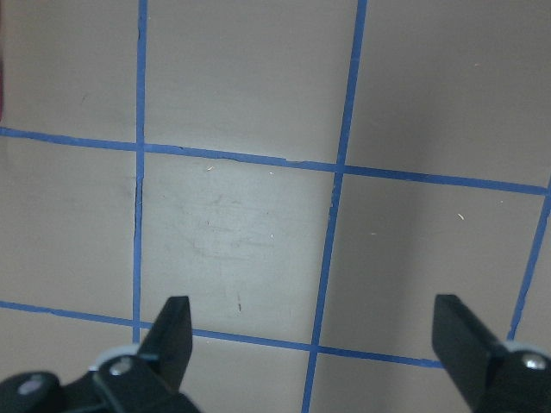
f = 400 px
> Please tell me the depth of the surface at (177, 276) as seen from the camera.
(1) 0.95 meters (2) 3.12 meters (3) 0.52 meters (4) 1.72 meters
3
> the depth at the surface at (539, 79)?
(1) 0.72 meters (2) 1.21 meters (3) 0.25 meters (4) 0.43 meters
4
> More than 0.2 meters between the camera and the surface at (287, 134)?
(1) No (2) Yes
2
> Depth of the surface at (96, 175) from the viewer?
(1) 0.50 meters (2) 0.85 meters
1
> The surface at (218, 216) — depth?
(1) 0.81 meters (2) 0.50 meters
2
> How far back from the lens is the surface at (97, 262)?
(1) 0.53 meters (2) 0.28 meters (3) 1.02 meters
1
> How far would I have to move to get from the surface at (218, 216) to the surface at (177, 276) in a straight line?
(1) 0.22 meters (2) 0.10 meters
2
